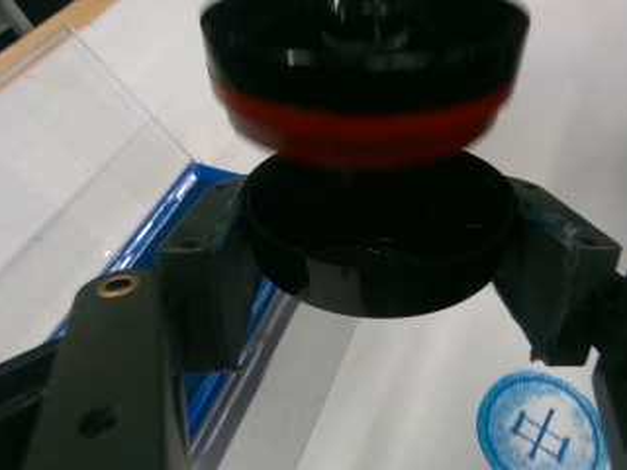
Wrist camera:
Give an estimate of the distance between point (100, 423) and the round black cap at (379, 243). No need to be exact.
About 0.07 meters.

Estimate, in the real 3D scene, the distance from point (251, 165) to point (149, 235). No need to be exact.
About 0.07 meters.

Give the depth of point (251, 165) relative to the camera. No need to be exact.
About 0.26 meters.

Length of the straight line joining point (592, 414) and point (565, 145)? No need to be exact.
About 0.14 meters.

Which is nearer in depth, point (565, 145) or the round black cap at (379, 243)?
The round black cap at (379, 243).

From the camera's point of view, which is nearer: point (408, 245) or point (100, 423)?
Point (100, 423).

